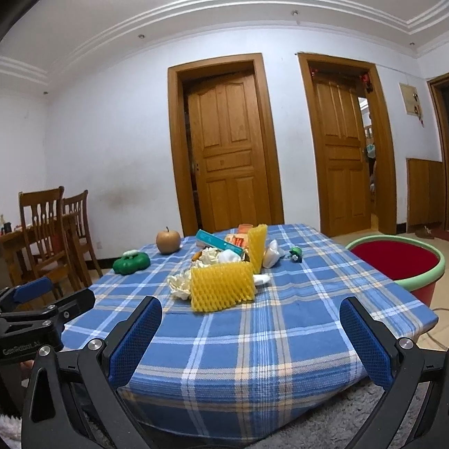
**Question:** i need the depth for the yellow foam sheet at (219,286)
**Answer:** 26.3 cm

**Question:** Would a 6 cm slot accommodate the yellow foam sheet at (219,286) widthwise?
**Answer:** no

